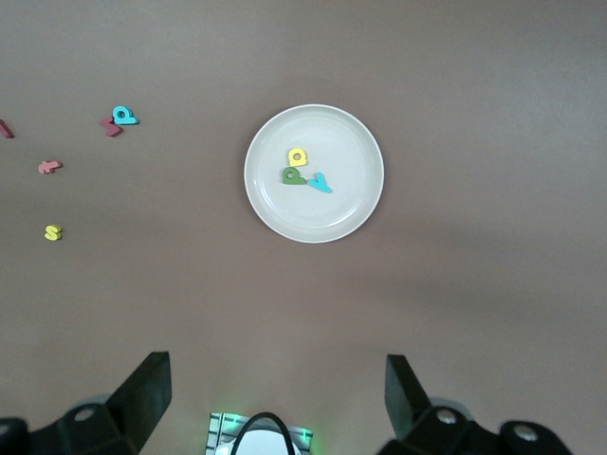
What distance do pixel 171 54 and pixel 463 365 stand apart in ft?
2.212

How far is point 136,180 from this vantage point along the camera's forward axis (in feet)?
1.843

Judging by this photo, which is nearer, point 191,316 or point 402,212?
point 402,212

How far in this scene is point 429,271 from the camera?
58.2 centimetres

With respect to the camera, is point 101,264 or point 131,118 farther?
point 101,264

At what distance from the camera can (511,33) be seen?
18.84 inches

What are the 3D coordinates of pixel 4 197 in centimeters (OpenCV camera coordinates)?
(-48.1, -5.0, 58.0)

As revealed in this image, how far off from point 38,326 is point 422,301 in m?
0.674

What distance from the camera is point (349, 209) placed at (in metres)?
0.552

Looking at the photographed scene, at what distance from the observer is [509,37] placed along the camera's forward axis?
0.480m

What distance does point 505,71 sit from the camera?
1.616 ft

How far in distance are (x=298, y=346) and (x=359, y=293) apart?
14.6 centimetres

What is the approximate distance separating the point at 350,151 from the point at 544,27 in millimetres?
296

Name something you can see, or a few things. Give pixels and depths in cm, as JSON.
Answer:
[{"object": "beige plate", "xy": [352, 209], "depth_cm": 55.0}]

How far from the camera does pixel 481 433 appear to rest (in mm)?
104

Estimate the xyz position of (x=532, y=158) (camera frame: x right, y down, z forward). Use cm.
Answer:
(32.6, -10.1, 52.4)

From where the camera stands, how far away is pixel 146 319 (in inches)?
25.08
